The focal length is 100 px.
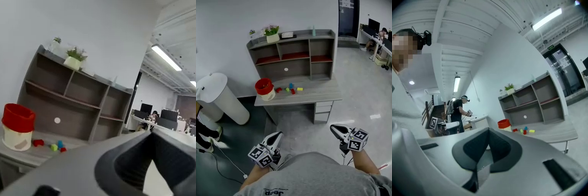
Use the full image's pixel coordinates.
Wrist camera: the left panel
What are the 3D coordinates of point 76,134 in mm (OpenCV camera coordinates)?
(-205, 332, 996)

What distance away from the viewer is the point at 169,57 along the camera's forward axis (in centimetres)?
172.5

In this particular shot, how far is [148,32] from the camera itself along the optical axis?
42.45 inches

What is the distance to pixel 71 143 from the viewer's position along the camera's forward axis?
0.89m

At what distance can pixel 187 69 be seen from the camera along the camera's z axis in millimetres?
2248

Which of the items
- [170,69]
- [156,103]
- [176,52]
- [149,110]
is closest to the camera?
[176,52]

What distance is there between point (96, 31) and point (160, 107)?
4.41 m

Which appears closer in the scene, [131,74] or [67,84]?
[67,84]

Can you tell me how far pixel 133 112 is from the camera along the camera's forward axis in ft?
12.22

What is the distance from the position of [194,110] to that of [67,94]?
5.26m

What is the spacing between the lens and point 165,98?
13.469 feet

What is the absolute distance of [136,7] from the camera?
0.98 metres

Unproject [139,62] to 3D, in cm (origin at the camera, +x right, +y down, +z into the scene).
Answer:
(47.7, -43.3, 109.4)

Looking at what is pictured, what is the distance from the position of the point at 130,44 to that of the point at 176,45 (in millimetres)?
1732

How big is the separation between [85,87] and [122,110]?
0.43m

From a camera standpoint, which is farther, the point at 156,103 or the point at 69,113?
the point at 156,103

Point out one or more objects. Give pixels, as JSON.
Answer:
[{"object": "container", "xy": [17, 126]}]

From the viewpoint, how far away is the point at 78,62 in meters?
0.84
